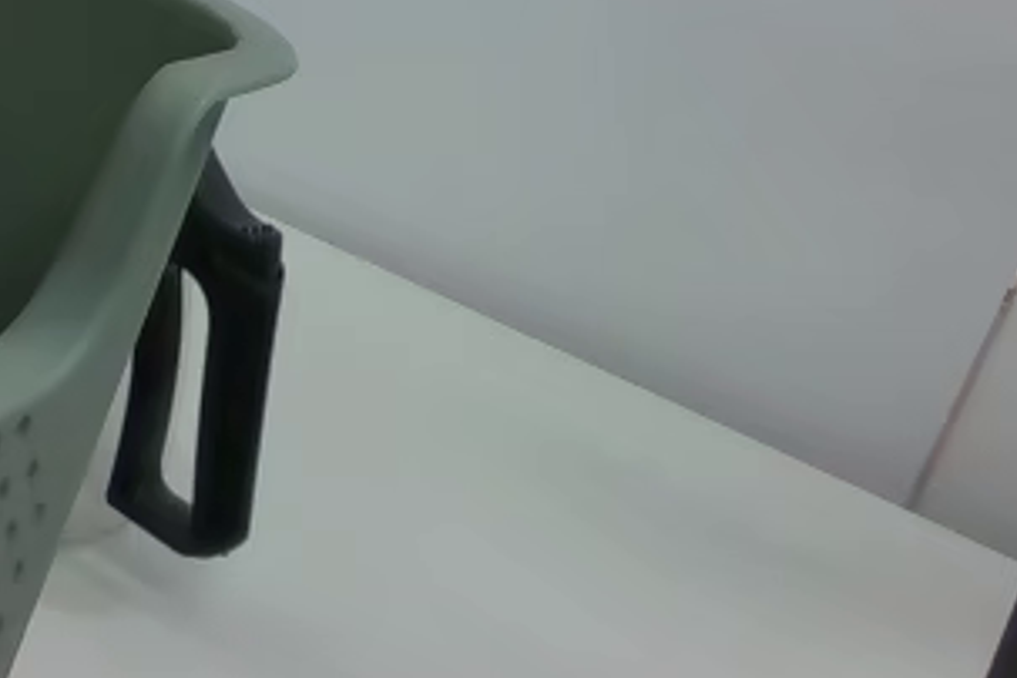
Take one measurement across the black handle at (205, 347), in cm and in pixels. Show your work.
Actual size ≈ 10.2 cm
Opposite edges: (172, 550), (232, 189)
Size in the image = √((232 - 172)² + (550 - 189)²) = 366 px
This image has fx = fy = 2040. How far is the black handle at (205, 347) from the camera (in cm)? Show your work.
Distance from the camera = focal length × actual size / size in the image = 2040 × 10.2 / 366 = 56.9 cm
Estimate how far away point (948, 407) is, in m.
0.885
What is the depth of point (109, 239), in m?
0.268
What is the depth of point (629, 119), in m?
0.909
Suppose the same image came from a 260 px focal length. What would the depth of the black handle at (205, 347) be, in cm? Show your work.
Distance from the camera = focal length × actual size / size in the image = 260 × 10.2 / 366 = 7.2 cm
